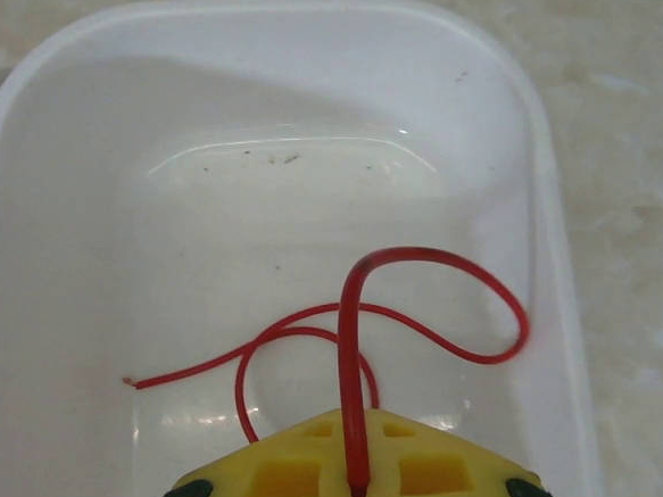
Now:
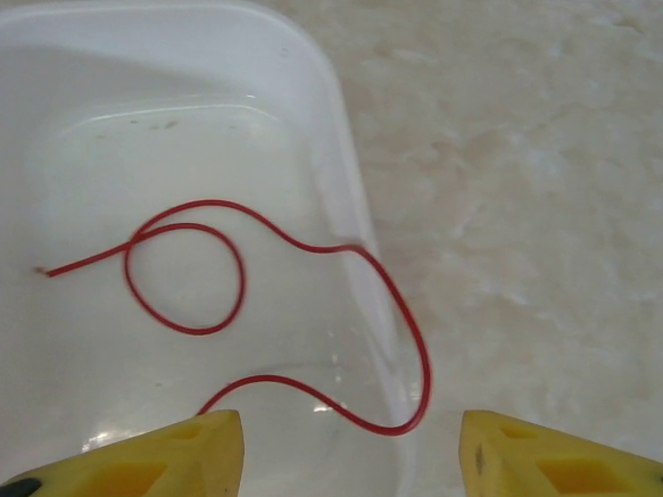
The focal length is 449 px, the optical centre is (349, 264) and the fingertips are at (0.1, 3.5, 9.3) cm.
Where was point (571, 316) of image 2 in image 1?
out of view
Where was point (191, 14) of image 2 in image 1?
[344, 17]
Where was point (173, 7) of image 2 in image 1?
[321, 7]
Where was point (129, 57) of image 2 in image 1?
[251, 73]
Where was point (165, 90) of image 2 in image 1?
[289, 115]
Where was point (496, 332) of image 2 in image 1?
out of view
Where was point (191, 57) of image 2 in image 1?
[331, 76]
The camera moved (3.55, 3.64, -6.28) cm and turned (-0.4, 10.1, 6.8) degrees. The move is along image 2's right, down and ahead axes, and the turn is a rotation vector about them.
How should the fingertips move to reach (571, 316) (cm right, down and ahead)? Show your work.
Same point in image 1: out of view, so can't triangulate
Estimated depth ≈ 28.1 cm
Right of the camera = (x - centre x) * depth / focal length = (571 - 349) * 28.1 / 449 = 13.9 cm
Down from the camera = (y - centre y) * depth / focal length = (316 - 264) * 28.1 / 449 = 3.3 cm
Offset = (right, down, depth) - fingertips = (13.9, 3.3, 28.1) - (0.1, 3.5, 9.3) = (13.8, -0.2, 18.8) cm
If I closed now, would that point be between the fingertips? no
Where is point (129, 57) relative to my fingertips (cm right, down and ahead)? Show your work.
Same point in image 1: (251, 73)
Lens distortion: small, but the parallax is too slight for a reliable depth
Estimated depth ≈ 20.9 cm
Right of the camera ≈ -10.4 cm
Down from the camera ≈ -9.8 cm
Offset = (right, down, depth) - fingertips = (-10.4, -9.8, 20.9) - (0.1, 3.5, 9.3) = (-10.5, -13.3, 11.6) cm
If I closed now, would that point be between the fingertips? no
